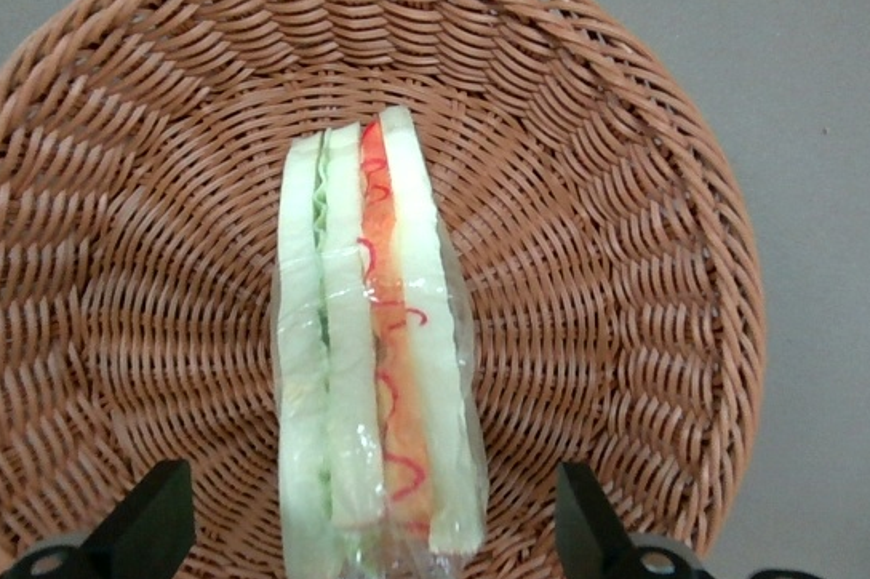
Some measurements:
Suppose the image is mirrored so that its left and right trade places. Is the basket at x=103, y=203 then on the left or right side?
right
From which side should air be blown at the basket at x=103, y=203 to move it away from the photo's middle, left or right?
right
